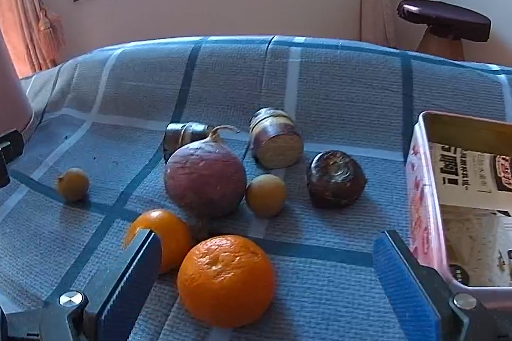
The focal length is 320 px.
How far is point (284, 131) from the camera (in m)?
0.230
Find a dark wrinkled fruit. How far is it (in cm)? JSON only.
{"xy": [336, 179], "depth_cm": 20.1}
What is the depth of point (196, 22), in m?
1.257
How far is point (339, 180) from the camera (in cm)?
20.0
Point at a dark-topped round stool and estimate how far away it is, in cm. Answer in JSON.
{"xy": [449, 23], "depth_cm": 149.3}
